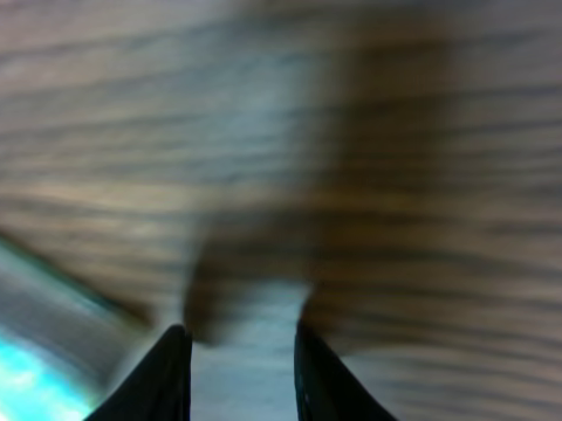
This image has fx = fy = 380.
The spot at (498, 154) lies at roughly 2.9 inches from the camera.
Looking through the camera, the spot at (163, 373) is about 2.7 inches away.
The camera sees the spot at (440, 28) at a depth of 2.6 inches.
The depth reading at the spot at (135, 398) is 2.3 inches.
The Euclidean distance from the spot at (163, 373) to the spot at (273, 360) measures 1.5 inches.
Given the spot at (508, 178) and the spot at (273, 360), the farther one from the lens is the spot at (273, 360).
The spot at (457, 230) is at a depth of 3.2 inches.
